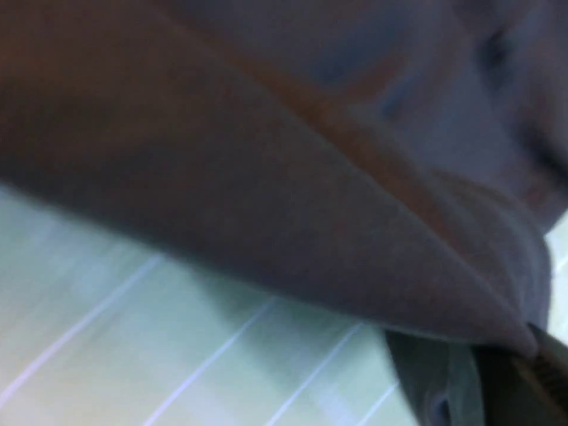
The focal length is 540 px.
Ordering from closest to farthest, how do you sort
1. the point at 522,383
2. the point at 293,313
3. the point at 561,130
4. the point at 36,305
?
the point at 522,383
the point at 36,305
the point at 293,313
the point at 561,130

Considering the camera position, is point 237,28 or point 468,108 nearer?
point 237,28

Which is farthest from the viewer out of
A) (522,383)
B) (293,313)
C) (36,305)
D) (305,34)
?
(293,313)

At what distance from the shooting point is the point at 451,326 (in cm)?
10.8

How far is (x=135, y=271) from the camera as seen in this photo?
18.1 centimetres

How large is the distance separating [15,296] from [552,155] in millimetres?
258

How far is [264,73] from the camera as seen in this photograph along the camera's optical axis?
183mm

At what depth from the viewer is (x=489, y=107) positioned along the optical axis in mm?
252

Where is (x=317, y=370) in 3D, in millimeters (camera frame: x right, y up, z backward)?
(15, -71, -241)

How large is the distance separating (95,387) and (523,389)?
145 millimetres

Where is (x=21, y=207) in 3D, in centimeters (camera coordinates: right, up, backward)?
(-7.5, 0.2, -15.8)

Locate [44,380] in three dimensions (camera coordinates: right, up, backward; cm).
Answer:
(-7.6, -5.3, -17.3)

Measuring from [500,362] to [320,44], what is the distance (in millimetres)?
136

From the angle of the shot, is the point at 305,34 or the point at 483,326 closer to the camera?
the point at 483,326

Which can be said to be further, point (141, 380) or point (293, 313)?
point (293, 313)

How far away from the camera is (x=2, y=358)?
0.165 meters

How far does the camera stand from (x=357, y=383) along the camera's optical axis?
0.257 m

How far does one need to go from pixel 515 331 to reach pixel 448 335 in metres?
0.013

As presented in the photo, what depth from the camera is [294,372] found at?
0.765ft

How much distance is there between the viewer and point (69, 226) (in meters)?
0.166

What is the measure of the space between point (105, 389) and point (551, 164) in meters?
0.242

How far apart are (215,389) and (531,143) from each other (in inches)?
7.76

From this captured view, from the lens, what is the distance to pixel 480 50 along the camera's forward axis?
241 mm
